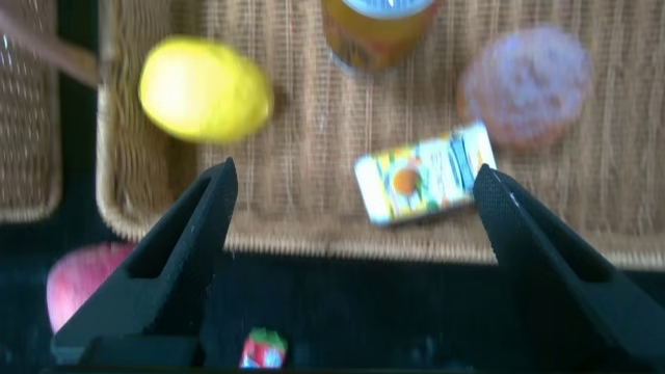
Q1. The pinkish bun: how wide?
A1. 2.5 in.

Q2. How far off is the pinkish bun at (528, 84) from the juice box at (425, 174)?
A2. 2.9 in.

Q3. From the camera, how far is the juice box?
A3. 7.9 in.

